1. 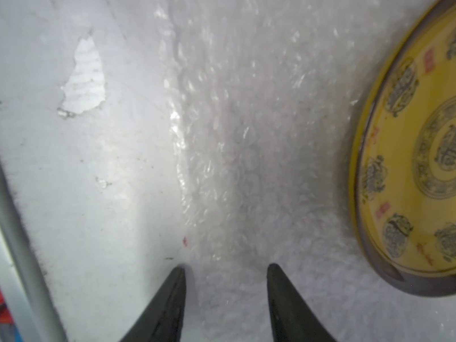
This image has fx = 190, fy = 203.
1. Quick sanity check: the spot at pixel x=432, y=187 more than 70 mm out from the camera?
Yes.
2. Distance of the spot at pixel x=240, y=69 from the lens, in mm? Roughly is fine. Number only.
85
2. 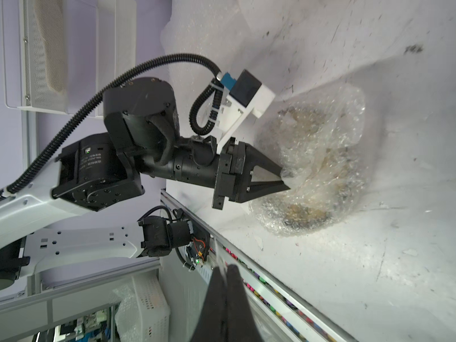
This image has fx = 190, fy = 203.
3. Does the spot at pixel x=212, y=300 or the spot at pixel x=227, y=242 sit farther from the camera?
spot at pixel x=227, y=242
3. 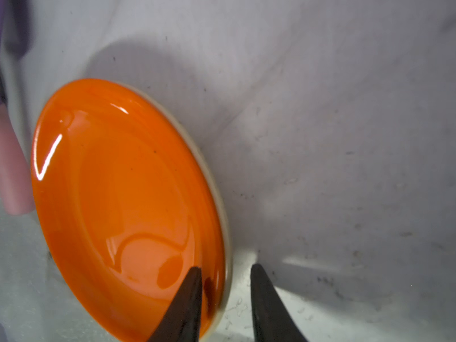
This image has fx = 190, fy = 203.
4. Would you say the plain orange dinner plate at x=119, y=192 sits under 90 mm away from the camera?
No.
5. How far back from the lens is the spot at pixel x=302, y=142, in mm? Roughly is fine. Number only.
78
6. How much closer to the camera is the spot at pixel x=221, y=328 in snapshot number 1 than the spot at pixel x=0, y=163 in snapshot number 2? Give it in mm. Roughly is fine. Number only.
403
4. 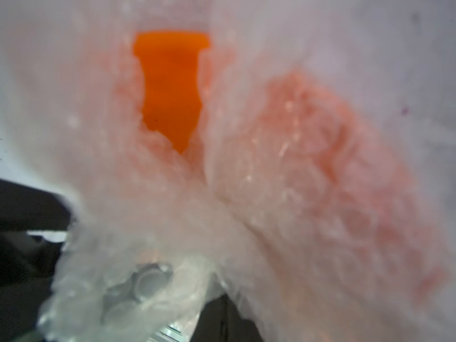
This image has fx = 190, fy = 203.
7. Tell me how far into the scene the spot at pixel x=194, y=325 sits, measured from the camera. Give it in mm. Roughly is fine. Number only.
103
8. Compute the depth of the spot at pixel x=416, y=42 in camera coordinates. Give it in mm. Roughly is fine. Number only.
45
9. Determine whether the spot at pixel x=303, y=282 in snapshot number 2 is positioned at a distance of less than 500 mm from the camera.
Yes.
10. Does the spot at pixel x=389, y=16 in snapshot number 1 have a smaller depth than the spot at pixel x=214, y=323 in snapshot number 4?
No.
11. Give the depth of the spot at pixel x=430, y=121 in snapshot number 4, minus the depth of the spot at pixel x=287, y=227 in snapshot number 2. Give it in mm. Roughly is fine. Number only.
-206
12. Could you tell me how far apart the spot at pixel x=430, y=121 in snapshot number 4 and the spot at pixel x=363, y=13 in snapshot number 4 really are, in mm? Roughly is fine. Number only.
31
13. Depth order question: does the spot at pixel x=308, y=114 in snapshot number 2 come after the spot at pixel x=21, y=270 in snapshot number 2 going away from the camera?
No.
